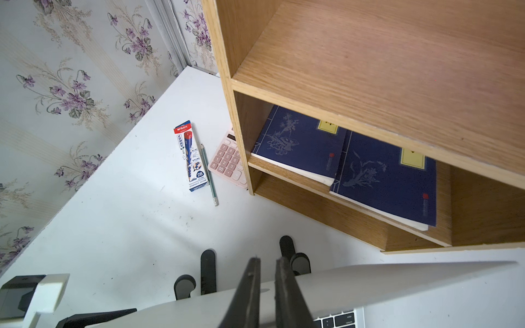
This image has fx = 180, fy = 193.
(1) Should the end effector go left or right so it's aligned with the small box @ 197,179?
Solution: left
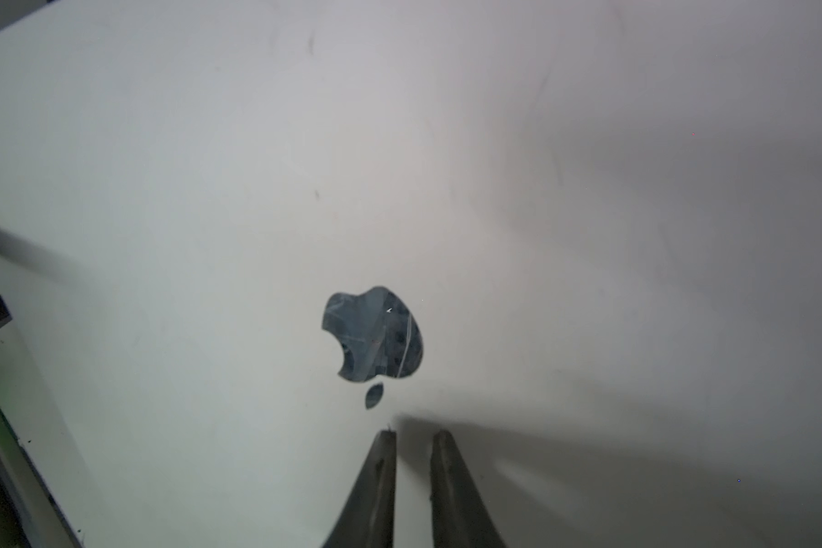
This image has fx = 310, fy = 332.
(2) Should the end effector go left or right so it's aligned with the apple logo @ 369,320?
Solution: left
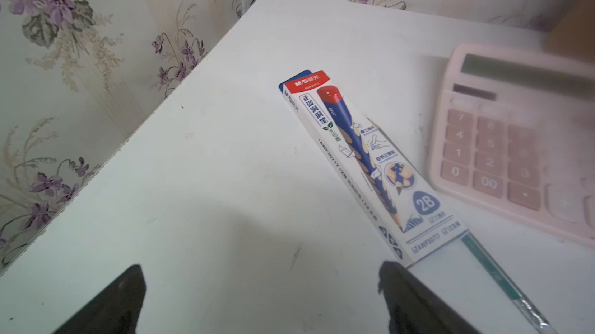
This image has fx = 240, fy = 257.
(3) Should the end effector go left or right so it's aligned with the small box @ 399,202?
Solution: right
